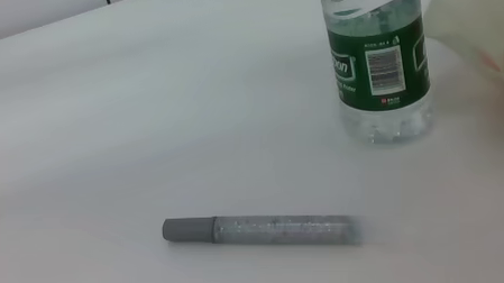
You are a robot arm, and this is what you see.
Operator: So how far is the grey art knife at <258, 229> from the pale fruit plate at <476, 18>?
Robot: 25.2cm.
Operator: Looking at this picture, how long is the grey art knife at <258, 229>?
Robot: 11.4cm.
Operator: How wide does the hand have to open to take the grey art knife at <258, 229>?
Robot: 1.5cm.
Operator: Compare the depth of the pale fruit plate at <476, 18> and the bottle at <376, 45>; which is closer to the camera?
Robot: The bottle.
